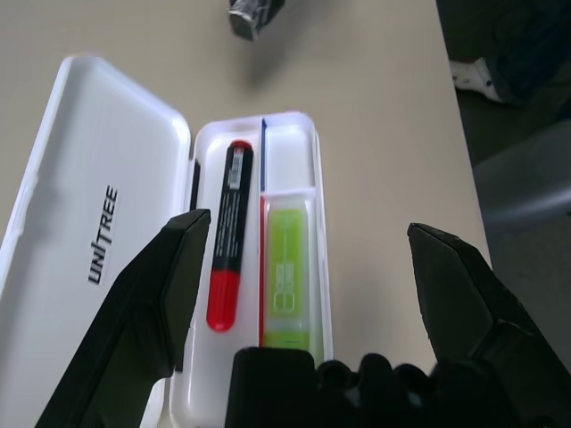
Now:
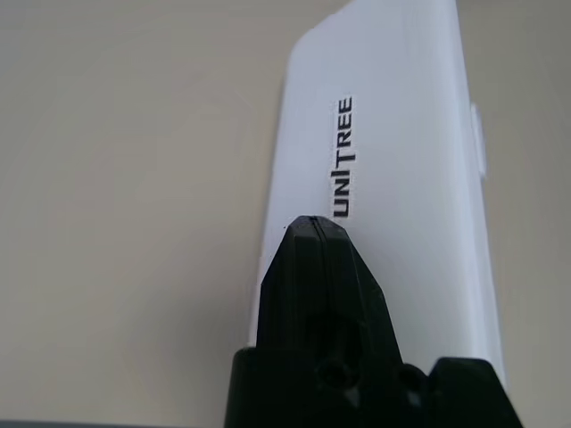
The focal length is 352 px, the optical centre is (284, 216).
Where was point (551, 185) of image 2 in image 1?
[403, 198]
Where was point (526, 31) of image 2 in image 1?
[367, 73]
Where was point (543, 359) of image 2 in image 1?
[414, 338]
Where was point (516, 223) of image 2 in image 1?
[381, 236]
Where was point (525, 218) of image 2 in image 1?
[388, 230]
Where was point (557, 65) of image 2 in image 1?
[393, 97]
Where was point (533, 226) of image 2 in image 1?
[394, 235]
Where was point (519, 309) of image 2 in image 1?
[393, 304]
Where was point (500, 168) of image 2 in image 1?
[364, 194]
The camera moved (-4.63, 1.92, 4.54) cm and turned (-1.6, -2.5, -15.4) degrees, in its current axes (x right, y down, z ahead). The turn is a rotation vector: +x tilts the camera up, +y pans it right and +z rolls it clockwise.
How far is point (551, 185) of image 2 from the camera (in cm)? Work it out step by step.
Match in image 1: (403, 198)
Lens distortion: small
With the camera's turn undone = (403, 198) rotated by (1.6, 2.5, 15.4) degrees = (422, 223)
Shift in x = 422 - 551 = -129 px
Pixels from centre = 422 - 284 = 138 px
Depth = (focal length × move right - pixels from centre × move ahead) / shift = (352 × (-4.63) - 138 × 4.54) / (-129) = (-1629.76 - 626.52) / (-129) = -2256.28 / (-129) = 17.5 cm
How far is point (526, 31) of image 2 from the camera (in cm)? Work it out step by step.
Match in image 1: (367, 73)
Lens distortion: small
With the camera's turn undone = (367, 73) rotated by (1.6, 2.5, 15.4) degrees = (422, 90)
Shift in x = 422 - 526 = -104 px
Pixels from centre = 422 - 284 = 138 px
Depth = (focal length × move right - pixels from centre × move ahead) / shift = (352 × (-4.63) - 138 × 4.54) / (-104) = (-1629.76 - 626.52) / (-104) = -2256.28 / (-104) = 21.7 cm
